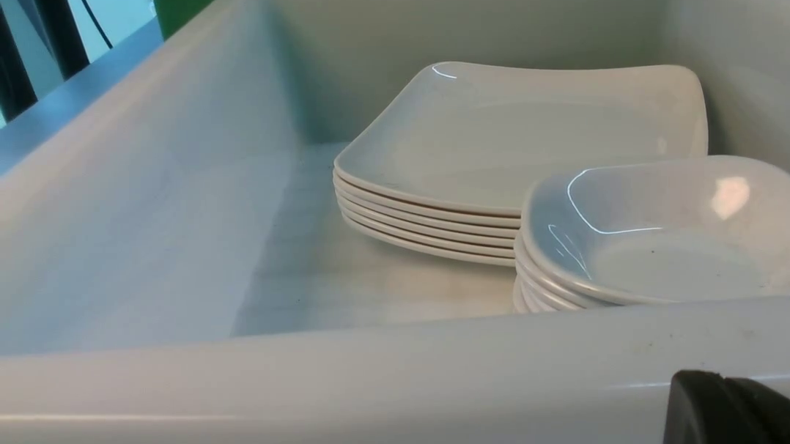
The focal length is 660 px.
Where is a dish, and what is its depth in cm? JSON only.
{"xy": [484, 128], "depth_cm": 50.3}
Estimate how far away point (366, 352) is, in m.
0.148
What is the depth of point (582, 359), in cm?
14.2
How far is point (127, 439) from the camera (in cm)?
13.9
